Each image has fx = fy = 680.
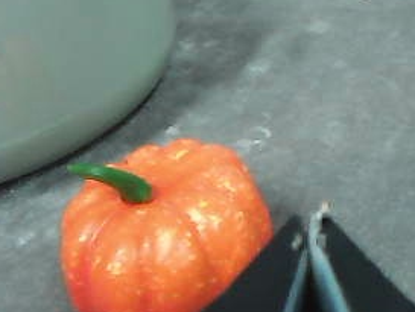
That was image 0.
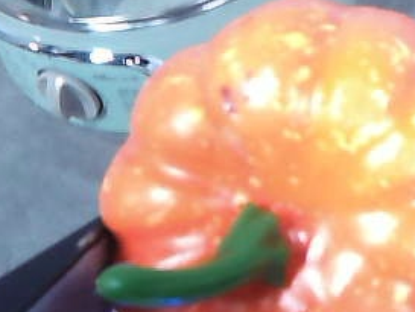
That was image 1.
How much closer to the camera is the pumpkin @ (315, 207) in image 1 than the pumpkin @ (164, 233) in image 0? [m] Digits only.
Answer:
0.132
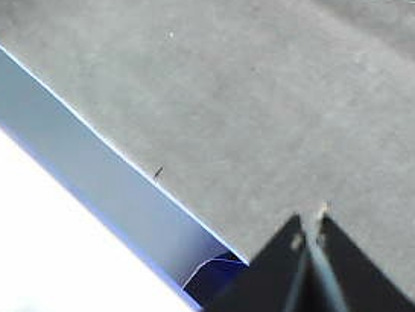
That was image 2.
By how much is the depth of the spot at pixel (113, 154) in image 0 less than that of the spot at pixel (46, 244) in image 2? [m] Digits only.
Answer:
0.189
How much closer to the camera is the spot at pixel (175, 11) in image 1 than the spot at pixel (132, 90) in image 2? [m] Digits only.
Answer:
0.175
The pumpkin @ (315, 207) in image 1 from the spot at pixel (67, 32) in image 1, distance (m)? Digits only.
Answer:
0.277
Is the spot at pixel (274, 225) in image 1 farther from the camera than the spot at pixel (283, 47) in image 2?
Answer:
no
